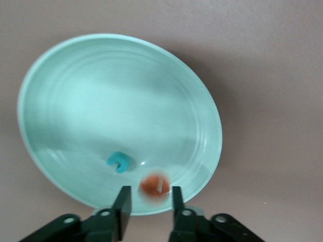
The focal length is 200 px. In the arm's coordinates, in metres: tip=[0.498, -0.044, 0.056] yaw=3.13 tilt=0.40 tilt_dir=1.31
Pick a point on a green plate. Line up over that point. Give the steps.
Green plate: pixel (111, 95)
Spot straight below the gripper: (152, 190)
Error right in the picture ≈ -0.047 m
Error up in the picture ≈ 0.066 m
Picture right, in the arm's axes = (cos(yaw), sin(yaw)) = (cos(3.13), sin(3.13)) = (-1.000, 0.012)
Picture up, in the arm's axes = (-sin(yaw), cos(yaw)) = (-0.012, -1.000)
Move = error right × picture right + error up × picture up = -0.047 × (-1.000, 0.012) + 0.066 × (-0.012, -1.000) = (0.046, -0.067) m
Target = tip + move = (0.498, -0.044) + (0.046, -0.067) = (0.544, -0.111) m
Distance to move = √(0.046² + (-0.067)²) = 0.081 m
Lined up to begin with (within 0.02 m)? 0.081 ≥ 0.02, so no
